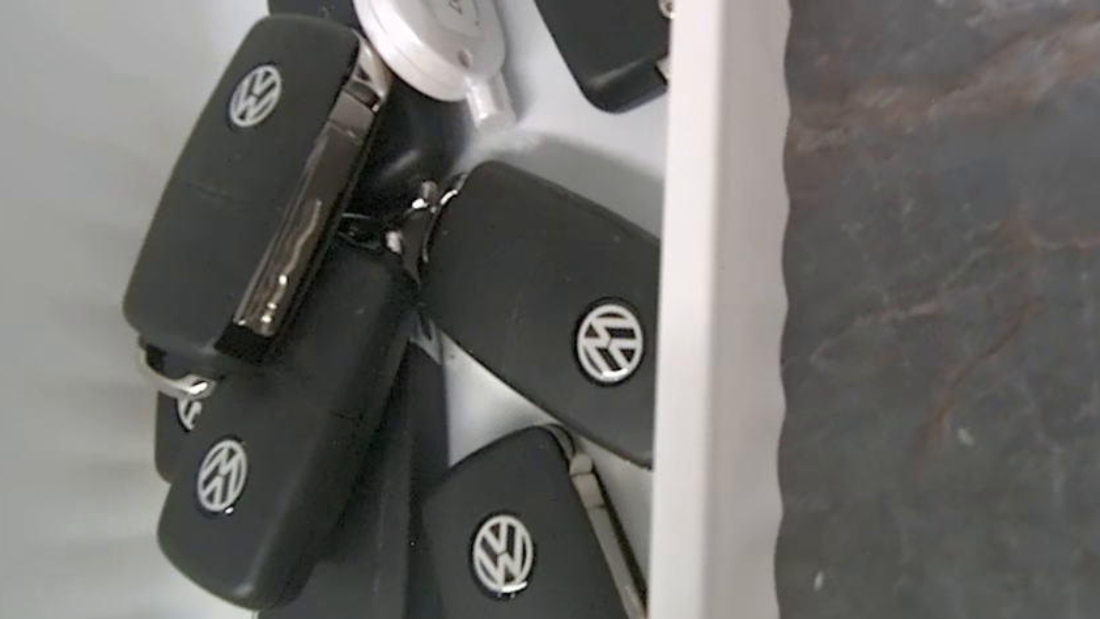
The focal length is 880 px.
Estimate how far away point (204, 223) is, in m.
0.158
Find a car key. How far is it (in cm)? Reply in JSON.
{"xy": [540, 272], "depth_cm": 15.3}
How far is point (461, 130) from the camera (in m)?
0.178
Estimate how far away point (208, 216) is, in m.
0.158
